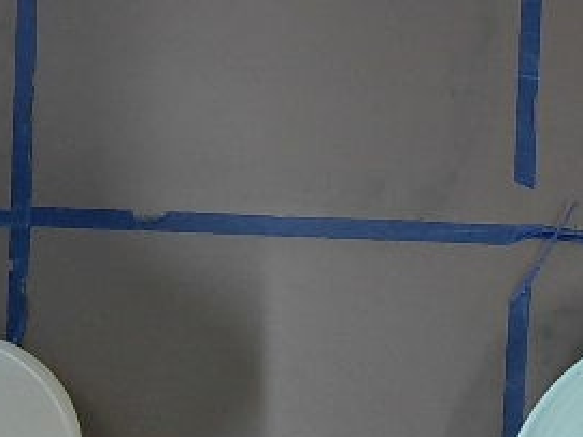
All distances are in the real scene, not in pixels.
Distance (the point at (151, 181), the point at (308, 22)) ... 109 millimetres
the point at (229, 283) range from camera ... 499 millimetres
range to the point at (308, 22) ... 476 millimetres
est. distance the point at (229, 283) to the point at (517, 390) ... 150 millimetres
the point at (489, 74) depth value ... 466 millimetres
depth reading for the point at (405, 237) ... 483 millimetres
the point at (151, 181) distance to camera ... 498 millimetres
